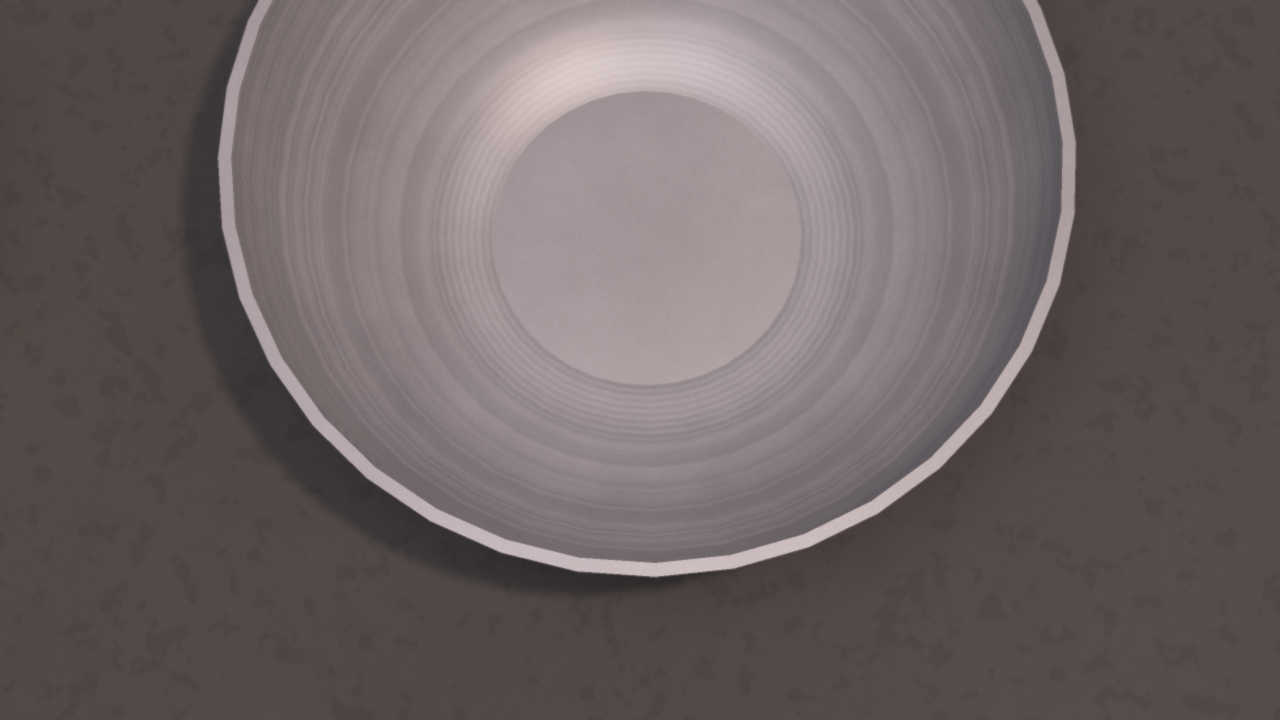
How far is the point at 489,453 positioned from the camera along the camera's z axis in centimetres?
52.3

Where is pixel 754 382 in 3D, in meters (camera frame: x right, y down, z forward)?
(0.029, 0.006, 0.542)

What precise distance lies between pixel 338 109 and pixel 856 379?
14.6 cm

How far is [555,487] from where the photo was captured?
0.52m

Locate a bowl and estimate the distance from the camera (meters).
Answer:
[647, 254], 0.553 meters

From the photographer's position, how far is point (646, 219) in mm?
555

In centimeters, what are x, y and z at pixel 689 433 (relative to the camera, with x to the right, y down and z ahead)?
(1.2, 1.9, 53.8)

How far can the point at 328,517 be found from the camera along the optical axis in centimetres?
54.0

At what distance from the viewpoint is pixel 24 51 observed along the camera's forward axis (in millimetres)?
571

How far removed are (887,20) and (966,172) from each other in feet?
0.15

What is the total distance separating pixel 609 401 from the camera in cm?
54.2

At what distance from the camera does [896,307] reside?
53.7cm

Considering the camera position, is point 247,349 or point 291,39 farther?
point 247,349

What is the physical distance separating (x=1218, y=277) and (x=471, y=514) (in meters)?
0.21

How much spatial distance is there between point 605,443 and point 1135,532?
13.6 cm

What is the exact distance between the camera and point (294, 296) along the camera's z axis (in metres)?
0.51

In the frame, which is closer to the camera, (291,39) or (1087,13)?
(291,39)
